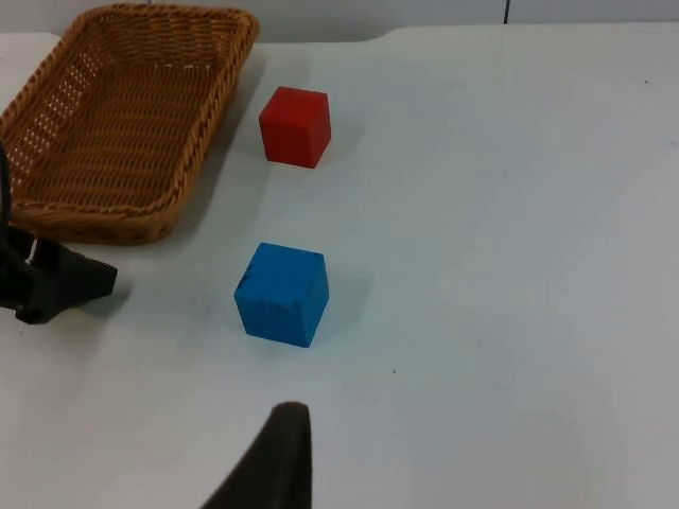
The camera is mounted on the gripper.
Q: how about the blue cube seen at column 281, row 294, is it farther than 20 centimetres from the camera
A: Yes.
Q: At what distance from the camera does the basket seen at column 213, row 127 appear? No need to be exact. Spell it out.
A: Fifty-five centimetres.
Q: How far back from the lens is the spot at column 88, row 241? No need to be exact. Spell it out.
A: Fifty-three centimetres.
